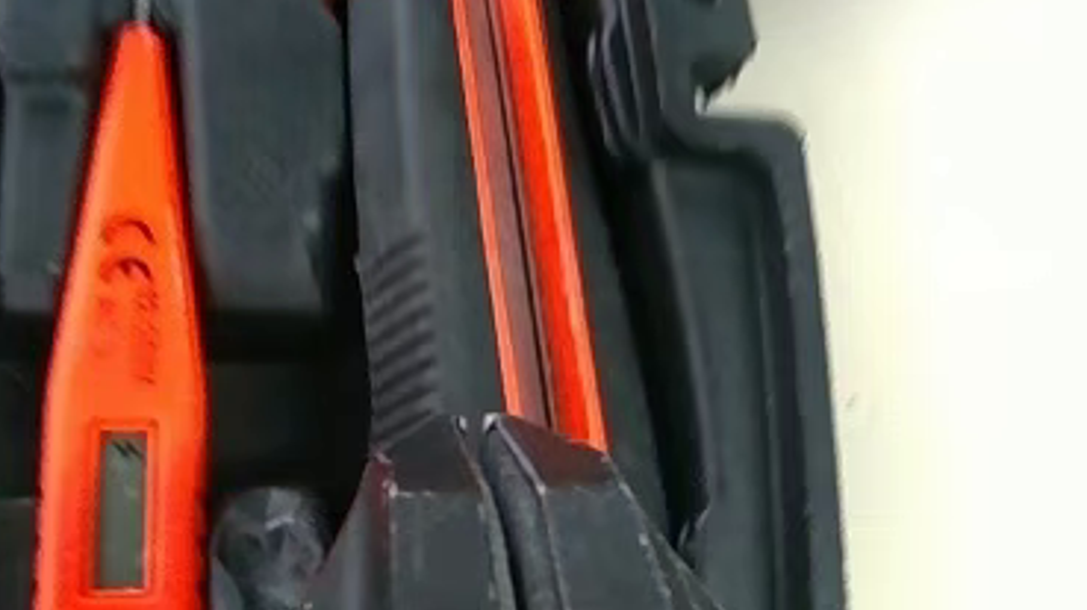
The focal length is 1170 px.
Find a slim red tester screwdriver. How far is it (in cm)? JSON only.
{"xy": [110, 573], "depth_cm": 11.8}
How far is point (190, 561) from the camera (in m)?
0.121
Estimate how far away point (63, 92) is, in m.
0.137
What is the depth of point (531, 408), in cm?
11.8
